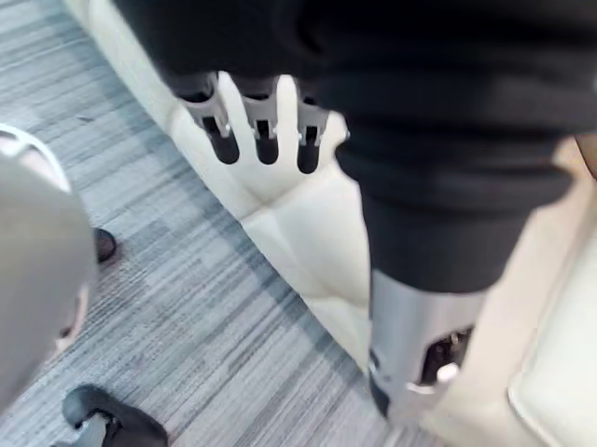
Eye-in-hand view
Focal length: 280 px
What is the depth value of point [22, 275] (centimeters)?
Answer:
It's about 14.4 cm away.
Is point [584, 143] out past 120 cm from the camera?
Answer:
no
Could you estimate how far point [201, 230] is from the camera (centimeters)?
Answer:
Estimated at 60.8 cm.
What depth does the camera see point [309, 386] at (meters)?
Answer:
Estimated at 0.639 m.
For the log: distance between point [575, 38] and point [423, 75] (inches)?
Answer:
Straight line: 0.8 in.
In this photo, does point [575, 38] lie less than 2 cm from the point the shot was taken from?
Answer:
no
